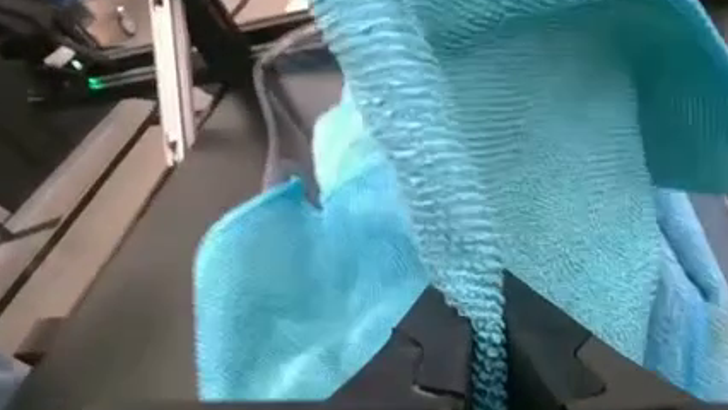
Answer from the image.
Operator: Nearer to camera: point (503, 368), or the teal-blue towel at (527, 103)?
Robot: point (503, 368)
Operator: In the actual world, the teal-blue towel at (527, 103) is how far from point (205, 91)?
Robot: ~17.1 inches
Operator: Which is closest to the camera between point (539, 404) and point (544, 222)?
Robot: point (539, 404)
